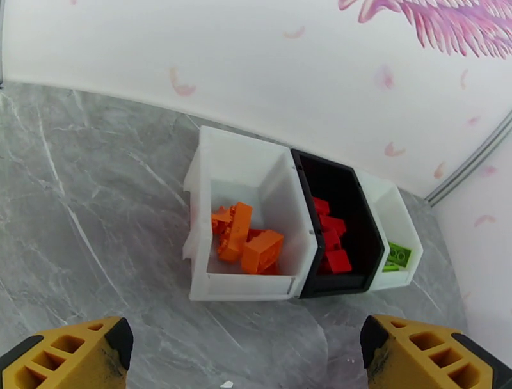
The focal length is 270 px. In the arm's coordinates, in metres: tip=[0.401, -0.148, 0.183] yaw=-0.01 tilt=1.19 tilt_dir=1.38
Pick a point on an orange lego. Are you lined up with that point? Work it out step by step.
Orange lego: at (262, 251)
Spot straight below the gripper: (172, 358)
Gap right in the image ≈ 0.069 m
Gap up in the image ≈ 0.109 m
Image right, in the arm's axes = (cos(yaw), sin(yaw)) = (cos(-0.01), sin(-0.01)) = (1.000, -0.010)
Image up, in the arm's axes = (-sin(yaw), cos(yaw)) = (0.010, 1.000)
Move = gap right × image right + gap up × image up = 0.069 × (1.000, -0.010) + 0.109 × (0.010, 1.000) = (0.070, 0.108) m
Target = tip + move = (0.401, -0.148) + (0.070, 0.108) = (0.471, -0.040) m
Length of the move = √(0.070² + 0.108²) = 0.129 m
Lined up (within 0.02 m)? 0.129 ≥ 0.02, so no
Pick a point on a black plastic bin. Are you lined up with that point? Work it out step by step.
Black plastic bin: at (329, 181)
Spot straight below the gripper: (172, 358)
Gap right in the image ≈ 0.190 m
Gap up in the image ≈ 0.251 m
Image right, in the arm's axes = (cos(yaw), sin(yaw)) = (cos(-0.01), sin(-0.01)) = (1.000, -0.010)
Image up, in the arm's axes = (-sin(yaw), cos(yaw)) = (0.010, 1.000)
Move = gap right × image right + gap up × image up = 0.190 × (1.000, -0.010) + 0.251 × (0.010, 1.000) = (0.193, 0.249) m
Target = tip + move = (0.401, -0.148) + (0.193, 0.249) = (0.594, 0.101) m
Length of the move = √(0.193² + 0.249²) = 0.315 m
Lined up (within 0.02 m)? 0.315 ≥ 0.02, so no
